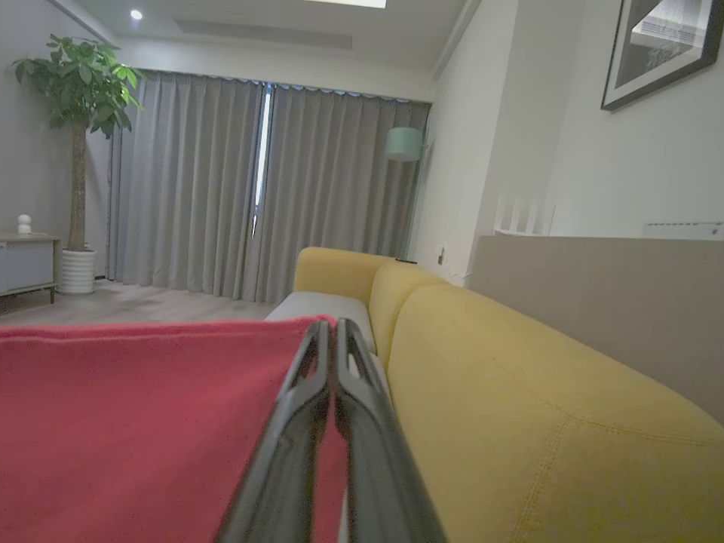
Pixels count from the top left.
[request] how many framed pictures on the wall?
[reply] just one
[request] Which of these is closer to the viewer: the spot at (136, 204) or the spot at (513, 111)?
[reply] spot at (513, 111)
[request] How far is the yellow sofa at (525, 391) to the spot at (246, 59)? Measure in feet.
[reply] 12.0
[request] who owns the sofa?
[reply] can't tell from the photo
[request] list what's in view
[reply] A red cloth at the gripper, a yellow sofa with a grey seat, grey curtains, a potted plant, a lamp with a pale green shade, a low cabinet and a framed picture.
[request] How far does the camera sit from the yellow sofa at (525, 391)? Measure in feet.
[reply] 1.6
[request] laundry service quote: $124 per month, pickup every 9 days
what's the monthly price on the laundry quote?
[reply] The laundry quote is $124 per month.
